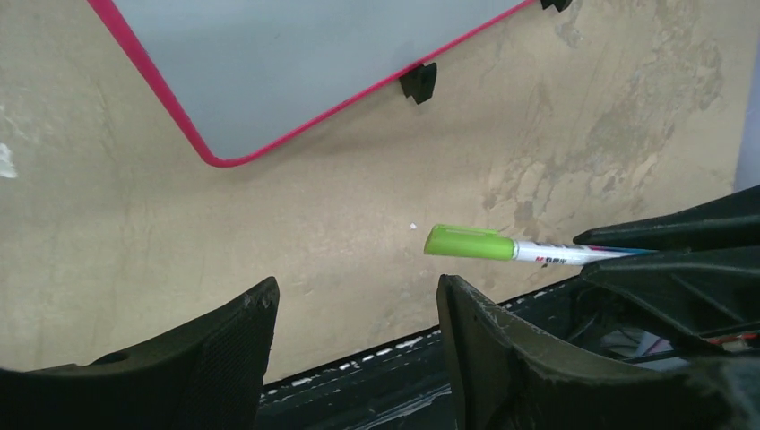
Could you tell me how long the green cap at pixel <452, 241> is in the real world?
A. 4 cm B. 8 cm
A.
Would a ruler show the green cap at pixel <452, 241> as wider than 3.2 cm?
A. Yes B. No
B.
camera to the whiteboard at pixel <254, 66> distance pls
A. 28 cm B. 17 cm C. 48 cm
B.
